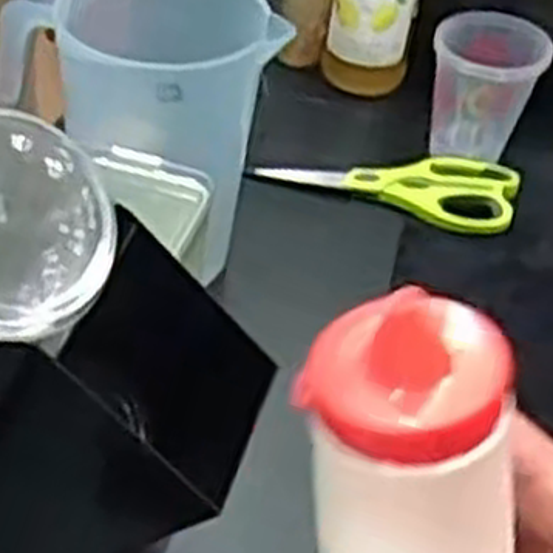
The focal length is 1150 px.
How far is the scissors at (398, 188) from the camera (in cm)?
91.7
